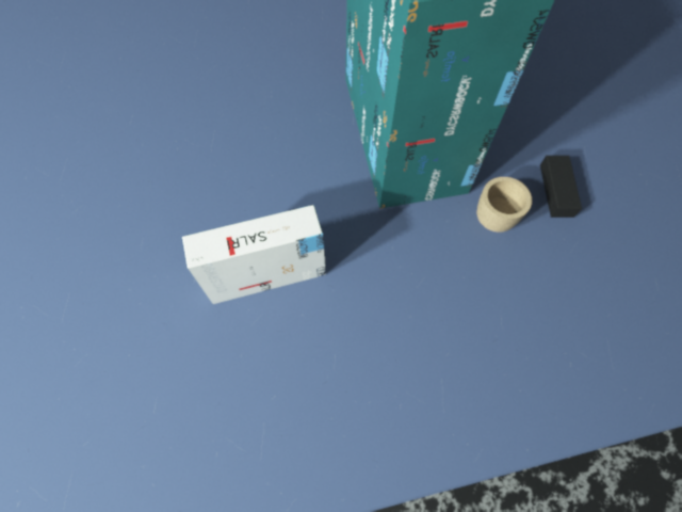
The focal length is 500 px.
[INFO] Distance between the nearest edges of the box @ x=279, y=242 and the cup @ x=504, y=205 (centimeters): 16
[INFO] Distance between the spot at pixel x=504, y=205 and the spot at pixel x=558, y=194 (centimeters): 5
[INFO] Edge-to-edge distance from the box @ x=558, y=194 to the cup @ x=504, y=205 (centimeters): 3
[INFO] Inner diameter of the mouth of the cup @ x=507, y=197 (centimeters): 4
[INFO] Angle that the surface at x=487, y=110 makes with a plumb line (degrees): 0
